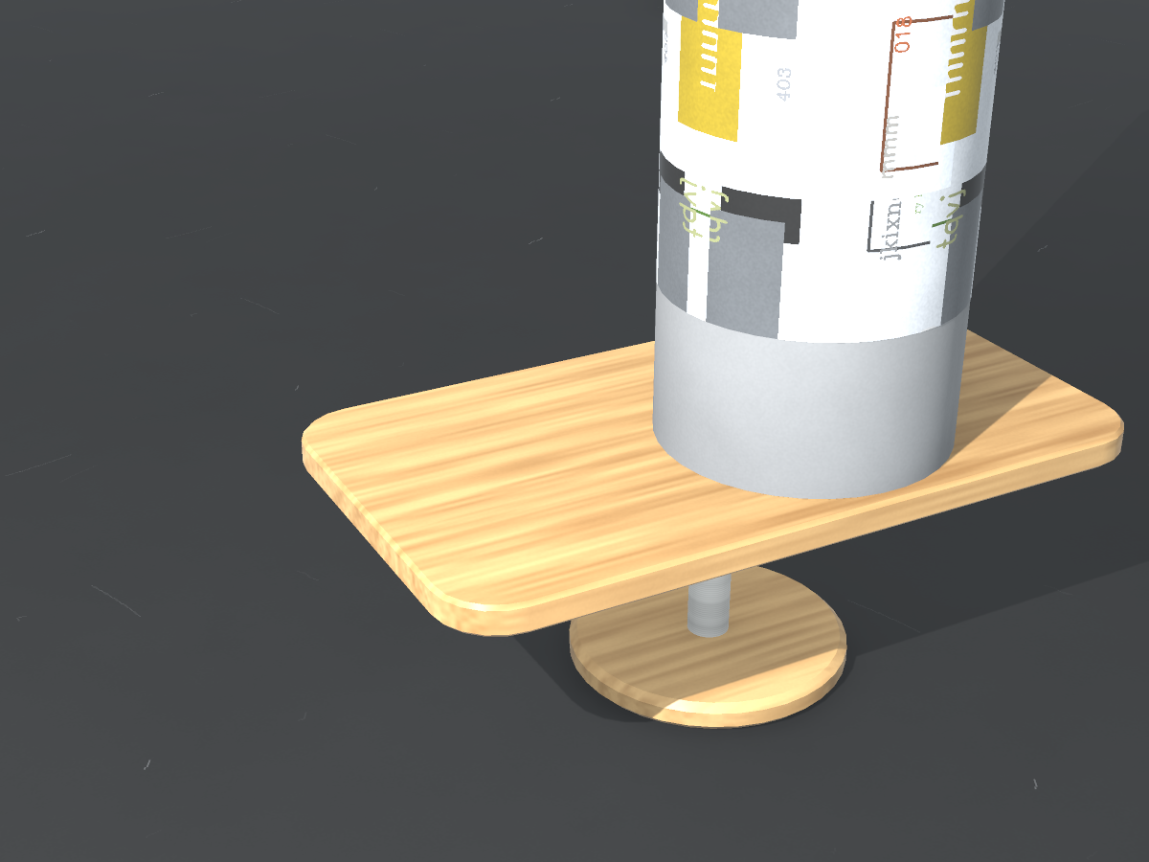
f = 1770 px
Prompt: Kindly provide the distance between the surface at [801, 595] and the surface at [256, 424]. Measure in cm. Just the number.
Response: 21.0

Prompt: Kindly provide the distance between the surface at [920, 348] and the surface at [750, 343]. Measure in cm. Just the number.
Response: 3.9

Prompt: Kindly provide the distance between the surface at [840, 390] and the surface at [920, 40]. Measure in cm. Just the number.
Response: 8.0

Prompt: Tell me how far into the scene the surface at [920, 40] sits, measured from the camera. Measure in cm. Just the number.
Response: 36.9

Prompt: Please tell me the depth of the surface at [801, 595] as seen from the camera. Measure in cm. Just the number.
Response: 49.2

